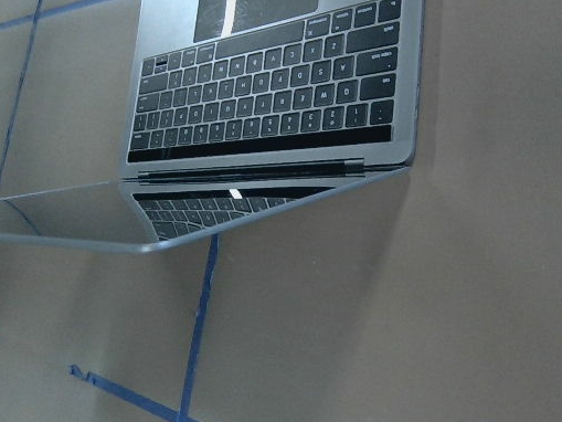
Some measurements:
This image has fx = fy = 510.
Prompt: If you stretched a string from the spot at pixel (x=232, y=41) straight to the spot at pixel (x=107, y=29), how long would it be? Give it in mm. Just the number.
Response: 212

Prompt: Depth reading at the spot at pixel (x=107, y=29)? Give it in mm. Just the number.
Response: 573

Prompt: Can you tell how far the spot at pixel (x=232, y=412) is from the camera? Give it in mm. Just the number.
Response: 380

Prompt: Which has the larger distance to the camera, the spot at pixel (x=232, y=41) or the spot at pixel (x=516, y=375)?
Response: spot at pixel (x=232, y=41)

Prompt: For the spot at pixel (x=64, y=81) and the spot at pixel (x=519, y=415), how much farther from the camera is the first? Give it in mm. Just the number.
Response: 344

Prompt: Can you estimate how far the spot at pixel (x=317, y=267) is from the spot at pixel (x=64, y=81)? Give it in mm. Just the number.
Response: 424

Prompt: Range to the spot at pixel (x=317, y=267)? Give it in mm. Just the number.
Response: 356

